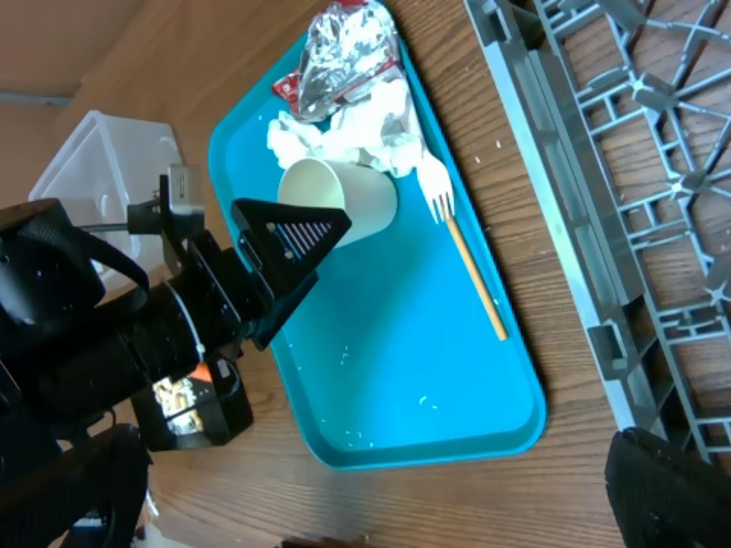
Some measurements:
> How far is the foil wrapper at [352, 58] from the end of the gripper fingers?
Around 15 inches, I'd say.
> Are my fingertips within 3 inches of the grey rack at [605, 280]? (Y/N)
N
> distance camera the cup at [322, 183]
It's 16 inches away.
> Tell me whether the cup at [322, 183] is left or right of the end effector.
Left for the cup at [322, 183].
